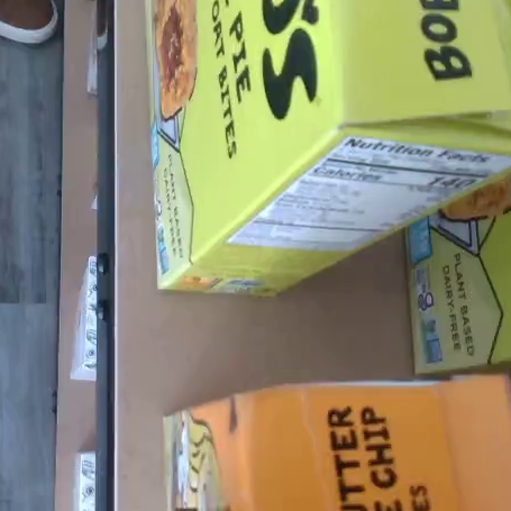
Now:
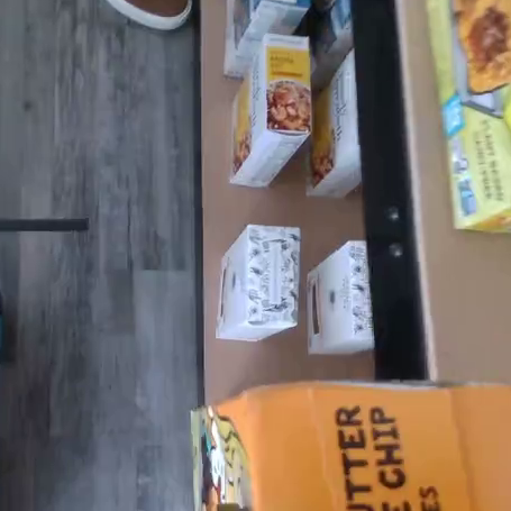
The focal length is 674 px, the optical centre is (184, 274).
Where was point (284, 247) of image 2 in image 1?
hidden
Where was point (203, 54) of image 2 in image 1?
[66, 71]
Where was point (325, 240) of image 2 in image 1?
hidden
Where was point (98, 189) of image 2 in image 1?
out of view
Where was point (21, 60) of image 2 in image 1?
out of view
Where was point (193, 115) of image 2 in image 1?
[59, 135]
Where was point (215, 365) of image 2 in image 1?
[68, 410]
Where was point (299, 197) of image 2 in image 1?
hidden
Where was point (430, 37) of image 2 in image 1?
[146, 49]
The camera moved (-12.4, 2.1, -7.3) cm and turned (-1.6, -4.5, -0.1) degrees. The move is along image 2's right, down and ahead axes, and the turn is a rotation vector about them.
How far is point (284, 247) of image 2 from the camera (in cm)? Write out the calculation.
In image 1: hidden, so can't triangulate
Depth by eye ≈ 81.6 cm
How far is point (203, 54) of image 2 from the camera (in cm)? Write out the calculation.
In image 1: (66, 71)
Lens distortion: small
With the camera's turn undone = (66, 71) rotated by (1.6, 4.5, 0.1) degrees = (120, 52)
Disparity in x = 120 - 203 = -83 px
Pixels from centre = 120 - 184 = -64 px
Depth = (focal length * move right - pixels from centre * move ahead) / disparity = (674 * (-12.4) - (-64) * (-7.3)) / (-83) = (-8357.6 - 467.2) / (-83) = -8824.8 / (-83) = 106.3 cm
